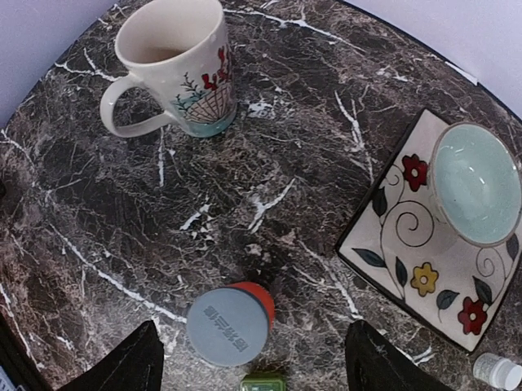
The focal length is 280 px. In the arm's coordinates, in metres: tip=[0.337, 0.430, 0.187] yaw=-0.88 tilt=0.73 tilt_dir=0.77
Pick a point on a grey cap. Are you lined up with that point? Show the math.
Grey cap: pixel (227, 322)
Going straight down, the gripper lands at: (262, 314)
Gap right in the image ≈ -0.021 m
Gap up in the image ≈ -0.006 m
Image right, in the arm's axes = (cos(yaw), sin(yaw)) = (cos(-0.88), sin(-0.88)) = (0.637, -0.771)
Image up, in the arm's axes = (-sin(yaw), cos(yaw)) = (0.771, 0.637)
Move = gap right * image right + gap up * image up = -0.021 * (0.637, -0.771) + (-0.006) * (0.771, 0.637) = (-0.018, 0.012) m
New position = tip + move = (0.337, 0.430) + (-0.018, 0.012) = (0.319, 0.442) m
Length of the move = sqrt((-0.018)^2 + 0.012^2) = 0.022 m
Lined up (within 0.02 m)? 0.022 >= 0.02, so no
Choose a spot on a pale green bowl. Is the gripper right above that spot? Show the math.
Pale green bowl: pixel (474, 173)
Going straight down, the gripper lands at: (262, 314)
Gap right in the image ≈ 0.221 m
Gap up in the image ≈ 0.108 m
Image right, in the arm's axes = (cos(yaw), sin(yaw)) = (cos(-0.88), sin(-0.88)) = (0.637, -0.771)
Image up, in the arm's axes = (-sin(yaw), cos(yaw)) = (0.771, 0.637)
Move = gap right * image right + gap up * image up = 0.221 * (0.637, -0.771) + 0.108 * (0.771, 0.637) = (0.224, -0.102) m
New position = tip + move = (0.337, 0.430) + (0.224, -0.102) = (0.561, 0.328) m
Length of the move = sqrt(0.224^2 + (-0.102)^2) = 0.246 m
Lined up (within 0.02 m)? 0.246 >= 0.02, so no
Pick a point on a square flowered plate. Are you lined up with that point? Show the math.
Square flowered plate: pixel (450, 283)
Going straight down, the gripper lands at: (262, 314)
Gap right in the image ≈ 0.195 m
Gap up in the image ≈ 0.000 m
Image right, in the arm's axes = (cos(yaw), sin(yaw)) = (cos(-0.88), sin(-0.88)) = (0.637, -0.771)
Image up, in the arm's axes = (-sin(yaw), cos(yaw)) = (0.771, 0.637)
Move = gap right * image right + gap up * image up = 0.195 * (0.637, -0.771) + 0.000 * (0.771, 0.637) = (0.124, -0.150) m
New position = tip + move = (0.337, 0.430) + (0.124, -0.150) = (0.461, 0.280) m
Length of the move = sqrt(0.124^2 + (-0.150)^2) = 0.195 m
Lined up (within 0.02 m)? 0.195 >= 0.02, so no
